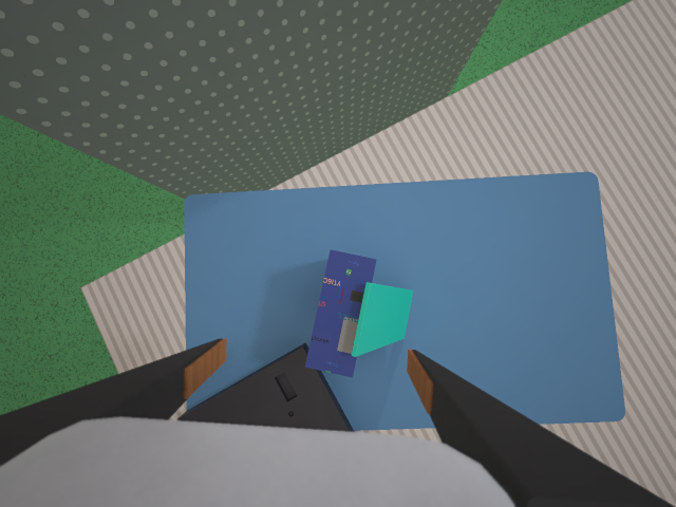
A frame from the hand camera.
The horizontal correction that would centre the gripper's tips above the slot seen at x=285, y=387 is 11.9cm.
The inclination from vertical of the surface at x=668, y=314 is 90°.
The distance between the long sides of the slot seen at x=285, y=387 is 1.5cm.
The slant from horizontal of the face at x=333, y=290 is 0°.
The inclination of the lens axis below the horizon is 86°.
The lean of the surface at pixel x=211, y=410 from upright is 90°.
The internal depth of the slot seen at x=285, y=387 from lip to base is 0.8cm.
